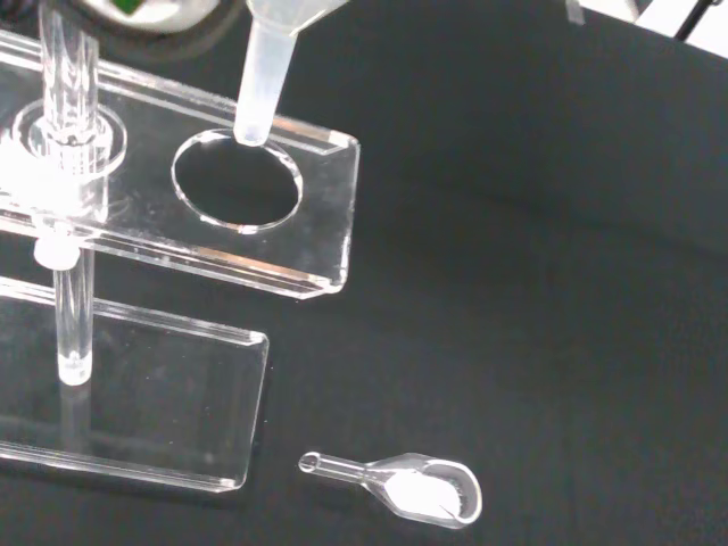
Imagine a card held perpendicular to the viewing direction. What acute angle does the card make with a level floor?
39°.
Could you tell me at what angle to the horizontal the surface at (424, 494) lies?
12°.
